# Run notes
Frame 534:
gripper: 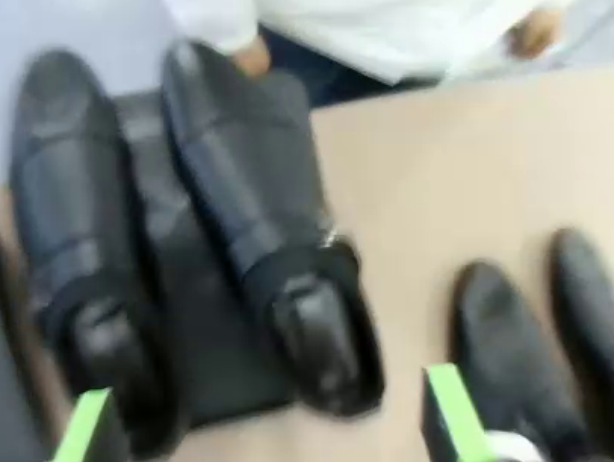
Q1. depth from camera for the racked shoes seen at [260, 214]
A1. 31.4 cm.

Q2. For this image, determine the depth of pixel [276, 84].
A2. 37.8 cm.

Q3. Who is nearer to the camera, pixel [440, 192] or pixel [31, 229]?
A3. Pixel [31, 229].

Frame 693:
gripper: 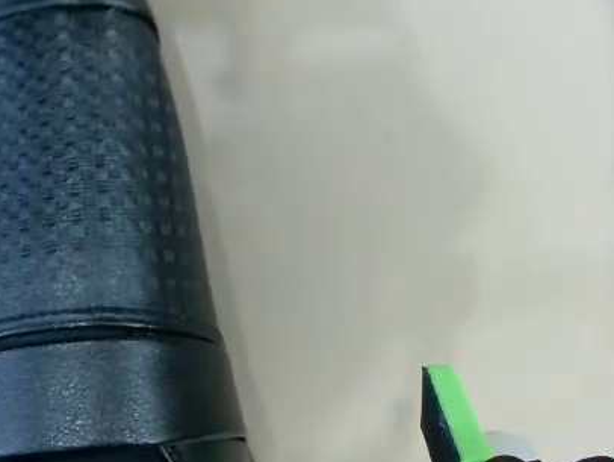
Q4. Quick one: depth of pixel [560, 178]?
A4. 19.2 cm.

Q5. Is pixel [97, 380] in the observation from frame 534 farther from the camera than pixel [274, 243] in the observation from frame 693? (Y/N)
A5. Y.

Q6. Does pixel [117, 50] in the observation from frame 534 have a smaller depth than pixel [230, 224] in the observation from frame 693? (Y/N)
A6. N.

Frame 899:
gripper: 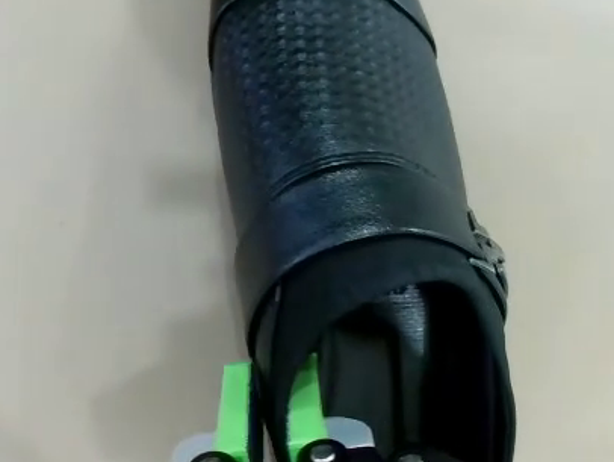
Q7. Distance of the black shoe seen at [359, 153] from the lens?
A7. 13.9 cm.

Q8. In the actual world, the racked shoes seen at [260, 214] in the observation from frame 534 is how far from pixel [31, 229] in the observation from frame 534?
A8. 13.5 cm.

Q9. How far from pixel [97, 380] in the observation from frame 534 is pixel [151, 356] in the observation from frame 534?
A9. 3.3 cm.

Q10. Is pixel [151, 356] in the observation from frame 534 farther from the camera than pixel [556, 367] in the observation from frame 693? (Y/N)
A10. Y.

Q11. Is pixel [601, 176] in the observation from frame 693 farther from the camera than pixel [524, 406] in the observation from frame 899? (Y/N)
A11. N.

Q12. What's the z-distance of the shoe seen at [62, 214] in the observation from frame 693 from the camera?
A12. 11.0 cm.

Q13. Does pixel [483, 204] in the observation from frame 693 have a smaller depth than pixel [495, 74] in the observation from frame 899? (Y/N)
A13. Y.

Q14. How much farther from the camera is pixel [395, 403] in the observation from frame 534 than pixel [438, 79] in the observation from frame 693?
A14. 30.4 cm.

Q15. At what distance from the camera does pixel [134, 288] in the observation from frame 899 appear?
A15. 20.3 cm.

